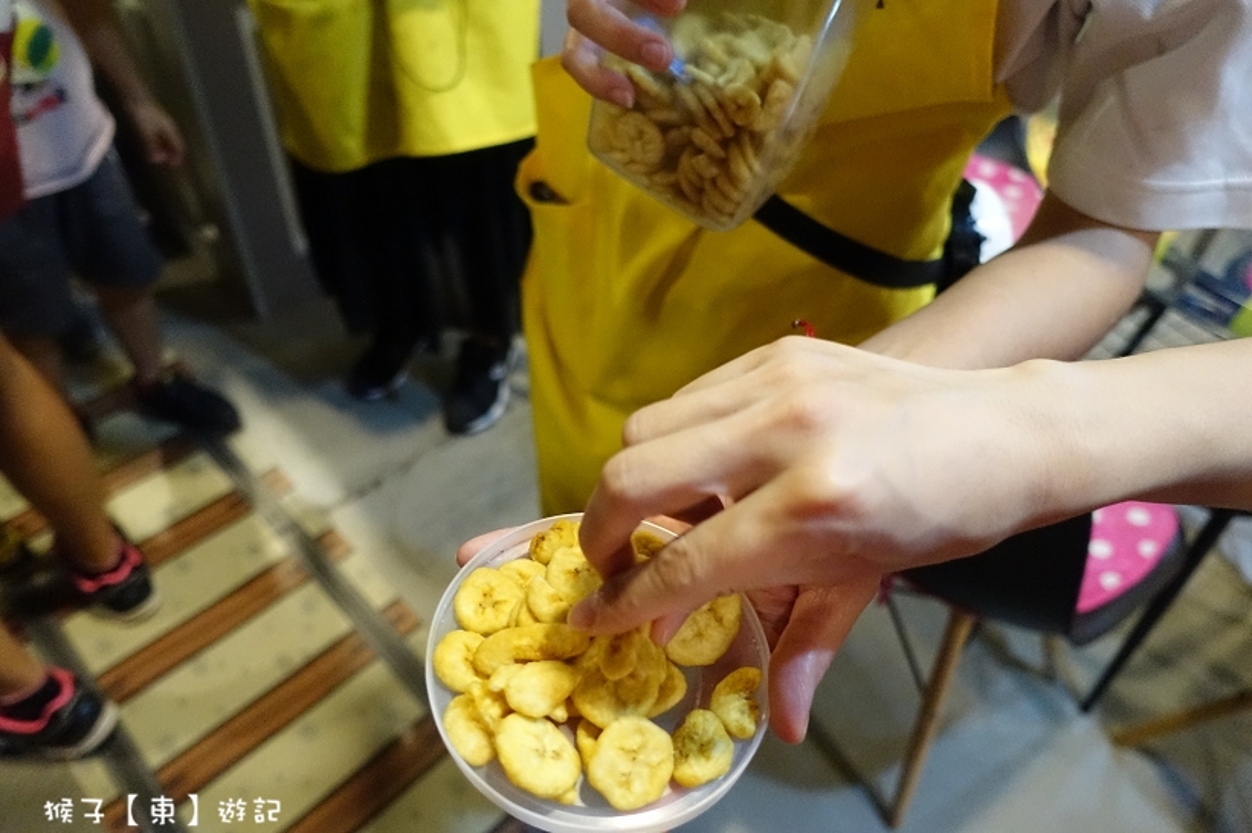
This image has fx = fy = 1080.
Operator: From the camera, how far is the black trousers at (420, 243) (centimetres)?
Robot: 209.9 cm
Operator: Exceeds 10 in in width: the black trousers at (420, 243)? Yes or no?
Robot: yes
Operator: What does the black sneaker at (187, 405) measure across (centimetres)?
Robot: 9.4 cm
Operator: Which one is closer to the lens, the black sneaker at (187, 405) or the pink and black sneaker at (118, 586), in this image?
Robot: the pink and black sneaker
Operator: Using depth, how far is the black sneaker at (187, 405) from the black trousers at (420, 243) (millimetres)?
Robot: 593 mm
